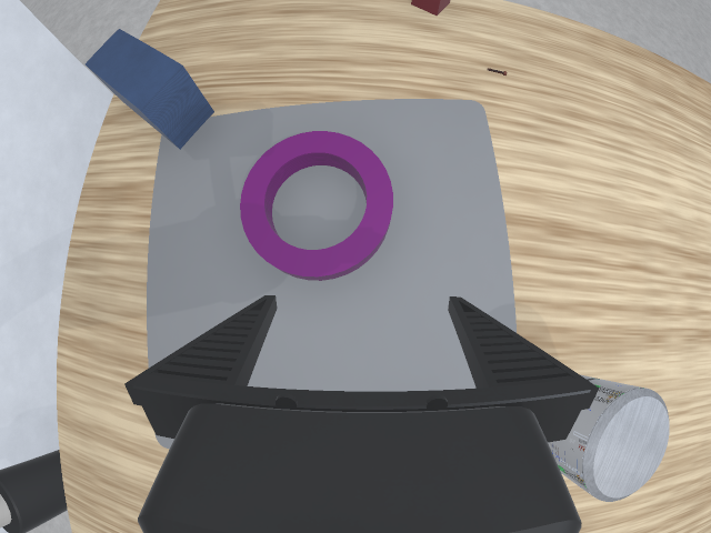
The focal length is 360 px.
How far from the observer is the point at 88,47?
1454mm

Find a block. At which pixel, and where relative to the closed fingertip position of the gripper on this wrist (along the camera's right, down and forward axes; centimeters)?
(151, 86), offset (-16.2, -15.5, 8.6)

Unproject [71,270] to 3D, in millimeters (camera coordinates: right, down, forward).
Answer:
(-284, 4, 282)

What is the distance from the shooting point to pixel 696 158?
0.287m

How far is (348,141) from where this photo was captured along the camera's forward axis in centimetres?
26.4

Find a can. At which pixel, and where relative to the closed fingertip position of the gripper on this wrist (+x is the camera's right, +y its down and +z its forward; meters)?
(614, 441), offset (0.128, 0.074, -0.006)

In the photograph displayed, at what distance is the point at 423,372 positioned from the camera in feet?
0.854

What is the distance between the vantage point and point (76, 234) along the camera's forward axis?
288 millimetres

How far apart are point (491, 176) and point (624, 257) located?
15.3 centimetres

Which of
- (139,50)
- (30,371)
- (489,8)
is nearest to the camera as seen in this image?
(139,50)

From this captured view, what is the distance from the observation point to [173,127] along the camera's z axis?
26.7cm

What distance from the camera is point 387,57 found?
30.6 centimetres

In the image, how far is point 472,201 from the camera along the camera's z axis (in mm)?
279

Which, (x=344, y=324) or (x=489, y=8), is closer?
(x=344, y=324)

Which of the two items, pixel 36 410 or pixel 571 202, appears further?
pixel 36 410

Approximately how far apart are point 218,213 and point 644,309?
399 mm

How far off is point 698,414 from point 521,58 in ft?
1.430

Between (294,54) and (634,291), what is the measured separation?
0.399 m

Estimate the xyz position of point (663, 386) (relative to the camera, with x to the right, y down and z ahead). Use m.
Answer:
(0.306, 0.120, 0.251)
